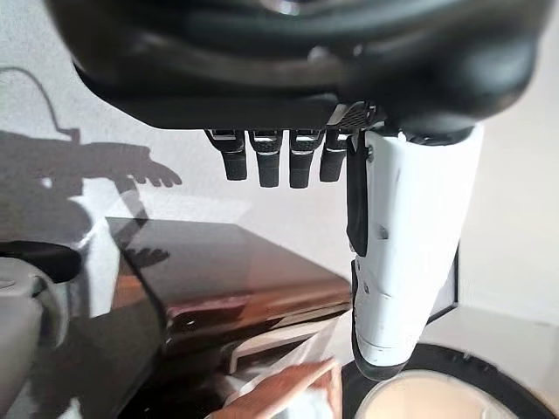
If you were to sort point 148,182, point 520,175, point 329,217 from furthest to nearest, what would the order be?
point 520,175 > point 329,217 > point 148,182

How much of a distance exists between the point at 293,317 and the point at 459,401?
417 millimetres

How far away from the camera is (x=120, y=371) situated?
565 mm

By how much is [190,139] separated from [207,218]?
0.194m

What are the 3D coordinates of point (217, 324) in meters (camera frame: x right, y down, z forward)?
(-0.071, 0.119, 0.285)

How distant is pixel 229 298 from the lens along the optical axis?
0.308m

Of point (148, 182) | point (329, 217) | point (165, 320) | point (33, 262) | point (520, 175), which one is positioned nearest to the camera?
point (165, 320)

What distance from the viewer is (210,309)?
28.4cm

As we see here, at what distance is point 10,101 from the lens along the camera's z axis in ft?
1.479

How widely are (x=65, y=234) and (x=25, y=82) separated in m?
0.262

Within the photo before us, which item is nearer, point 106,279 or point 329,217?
point 106,279

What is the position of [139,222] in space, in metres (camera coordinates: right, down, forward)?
(-0.297, 0.030, 0.566)

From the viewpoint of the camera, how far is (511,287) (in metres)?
1.569

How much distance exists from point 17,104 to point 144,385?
48.9cm

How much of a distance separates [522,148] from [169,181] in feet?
5.544

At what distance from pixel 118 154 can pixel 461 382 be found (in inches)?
31.37

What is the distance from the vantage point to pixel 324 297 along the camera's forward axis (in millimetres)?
417

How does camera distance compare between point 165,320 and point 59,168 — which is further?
point 59,168

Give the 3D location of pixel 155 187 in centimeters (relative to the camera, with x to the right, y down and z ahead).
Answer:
(-28.4, -4.3, 61.1)

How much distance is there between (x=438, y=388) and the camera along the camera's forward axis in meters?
0.545

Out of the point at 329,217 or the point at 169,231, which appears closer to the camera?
the point at 169,231

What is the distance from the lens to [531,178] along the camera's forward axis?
1429 mm

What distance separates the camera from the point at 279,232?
2.821 ft
